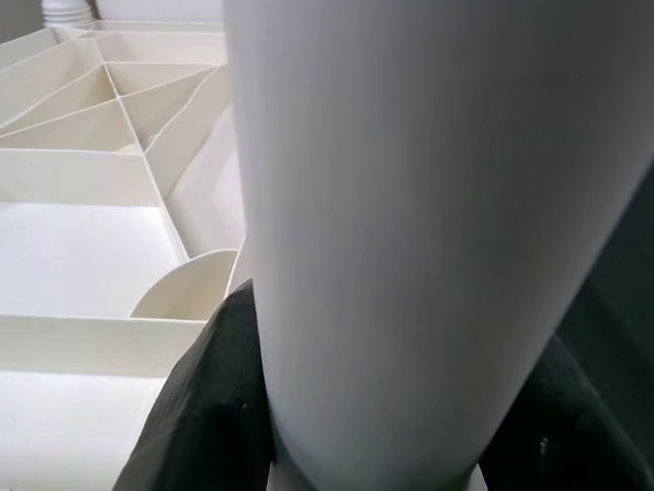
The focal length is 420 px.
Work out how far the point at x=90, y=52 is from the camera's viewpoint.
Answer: 45.6 centimetres
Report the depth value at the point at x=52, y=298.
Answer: 19.4 centimetres
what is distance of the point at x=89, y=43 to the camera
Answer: 45.8 centimetres
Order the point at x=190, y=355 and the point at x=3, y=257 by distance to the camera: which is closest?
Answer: the point at x=190, y=355
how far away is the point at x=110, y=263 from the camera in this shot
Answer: 21.6 centimetres
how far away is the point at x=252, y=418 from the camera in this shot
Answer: 5.7 centimetres
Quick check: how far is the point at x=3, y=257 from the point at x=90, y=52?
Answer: 33.3 centimetres
